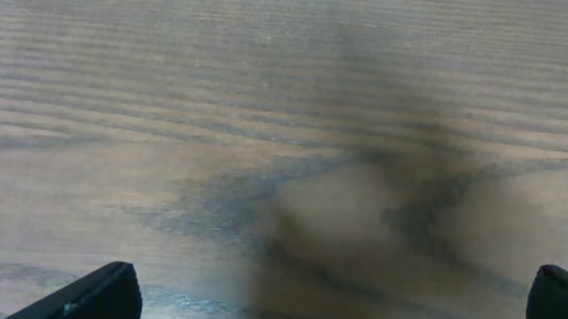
Of the two, the surface at x=97, y=244 and the surface at x=279, y=30, which is closest to the camera? Use a full sentence. Between the surface at x=97, y=244 and the surface at x=279, y=30, the lens is nearest to the surface at x=97, y=244.
Ranking the surface at x=30, y=25 and the surface at x=167, y=172 by distance from the camera, which comes out farther? Use a full sentence. Comparing the surface at x=30, y=25 with the surface at x=167, y=172, the object at greater depth is the surface at x=30, y=25.
In this image, which is closer: the surface at x=374, y=62 or the surface at x=464, y=288? Use a full sentence. Looking at the surface at x=374, y=62 and the surface at x=464, y=288, the camera sits closer to the surface at x=464, y=288.
Depth reading at the surface at x=375, y=177 (cm)? Use a full sentence. The surface at x=375, y=177 appears at a camera distance of 20.6 cm.
How far do you reckon the surface at x=279, y=30 is from the surface at x=30, y=25 (cm)? Use a full sentence. The Euclidean distance from the surface at x=279, y=30 to the surface at x=30, y=25 measures 14.1 cm.
How long would a straight line from the surface at x=375, y=177 to the surface at x=374, y=62 be (cm)? Use a full sentence. Measured point to point, the surface at x=375, y=177 and the surface at x=374, y=62 are 6.7 cm apart.
I'd like to know the distance between the surface at x=97, y=244 and the surface at x=167, y=172. (Unit: cm) Use a full sentence. The estimated distance from the surface at x=167, y=172 to the surface at x=97, y=244 is 4.4 cm.
